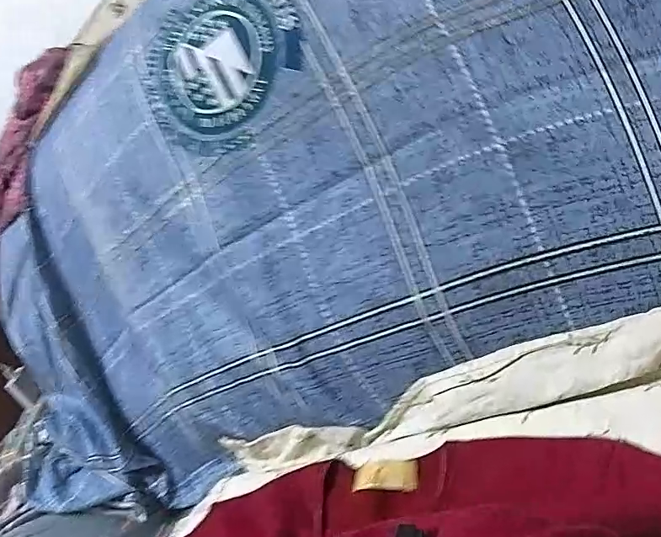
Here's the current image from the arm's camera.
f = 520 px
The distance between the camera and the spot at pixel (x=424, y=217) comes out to 321 mm.
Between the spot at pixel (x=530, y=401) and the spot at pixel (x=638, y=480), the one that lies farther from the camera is the spot at pixel (x=530, y=401).
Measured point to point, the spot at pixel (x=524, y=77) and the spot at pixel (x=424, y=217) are 107 mm apart.
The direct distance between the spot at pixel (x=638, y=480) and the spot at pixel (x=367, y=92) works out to 274 mm.
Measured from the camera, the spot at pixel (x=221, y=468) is 505 mm away.
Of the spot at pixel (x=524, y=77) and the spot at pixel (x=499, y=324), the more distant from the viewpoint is the spot at pixel (x=499, y=324).
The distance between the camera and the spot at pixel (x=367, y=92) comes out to 324 mm.
